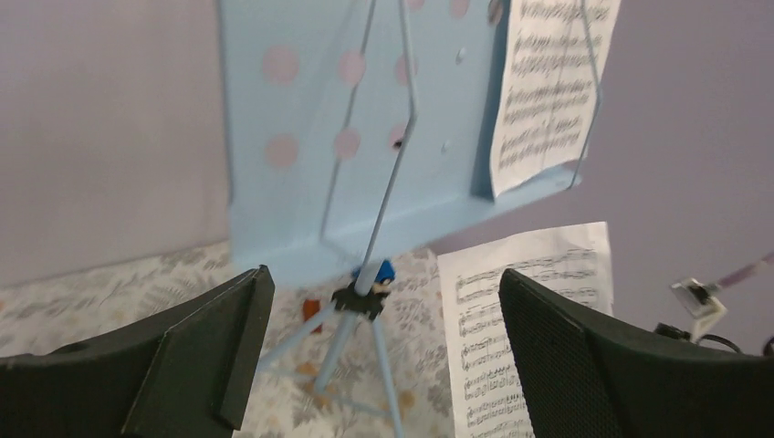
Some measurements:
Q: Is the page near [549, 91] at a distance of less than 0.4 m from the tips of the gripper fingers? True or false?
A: true
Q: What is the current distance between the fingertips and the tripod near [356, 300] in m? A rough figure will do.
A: 0.33
